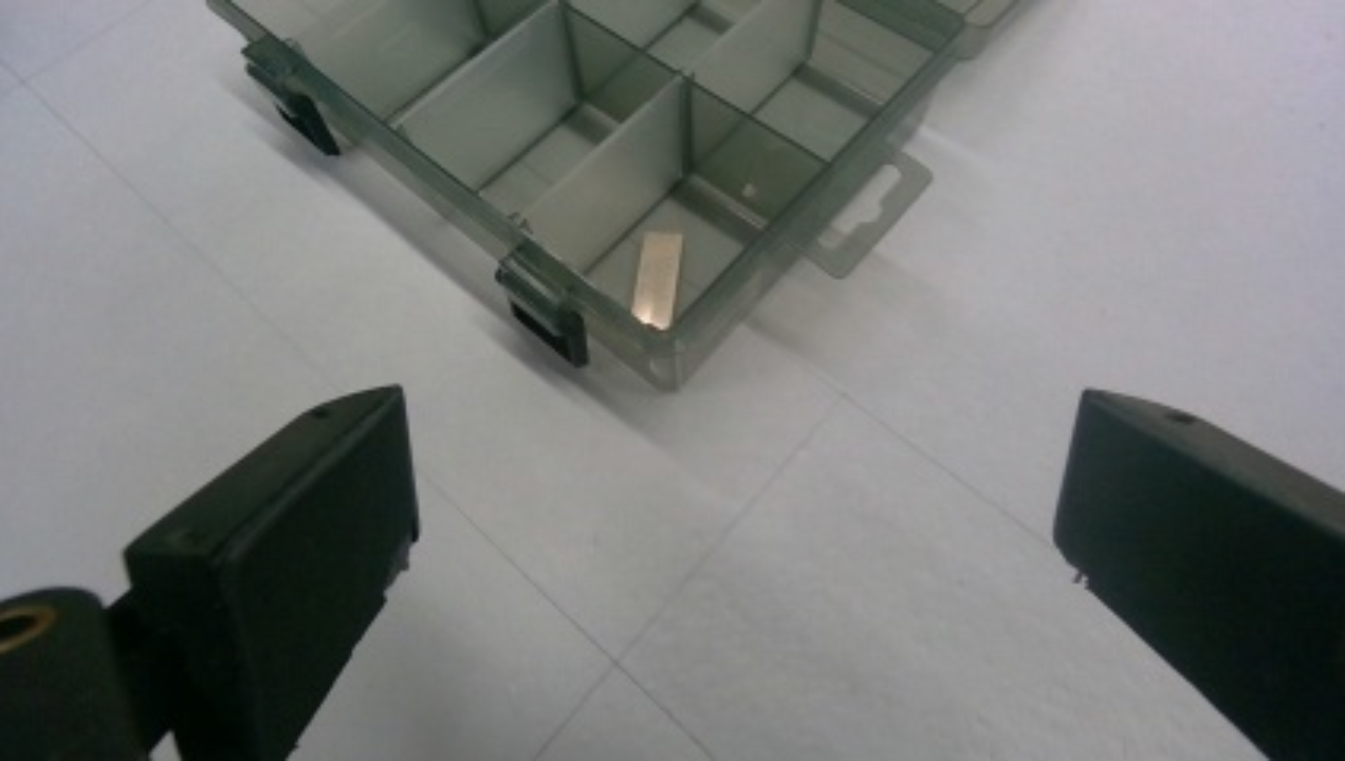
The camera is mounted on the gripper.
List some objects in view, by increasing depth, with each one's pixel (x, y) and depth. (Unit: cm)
- clear plastic compartment box: [636, 175]; 19.6 cm
- small copper metal strip: [658, 267]; 20.1 cm

